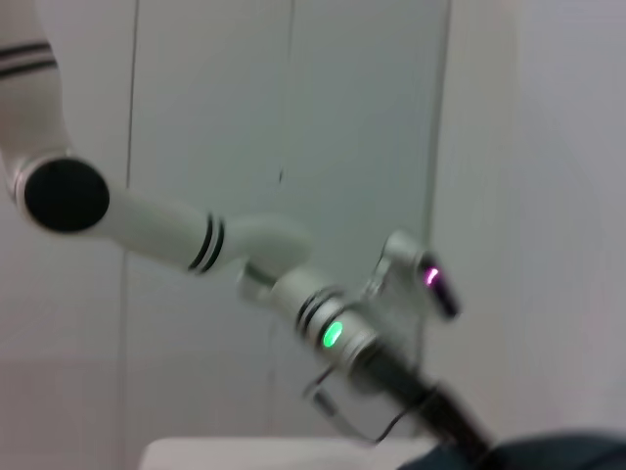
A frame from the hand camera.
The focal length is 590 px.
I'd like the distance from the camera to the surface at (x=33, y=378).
146.9cm

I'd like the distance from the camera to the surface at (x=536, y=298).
94.8cm

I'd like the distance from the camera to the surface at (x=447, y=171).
129.1cm

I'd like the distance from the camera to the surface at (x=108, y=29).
136.1cm

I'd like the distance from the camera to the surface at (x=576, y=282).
84.1cm

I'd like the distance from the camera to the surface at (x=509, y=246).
102.8cm

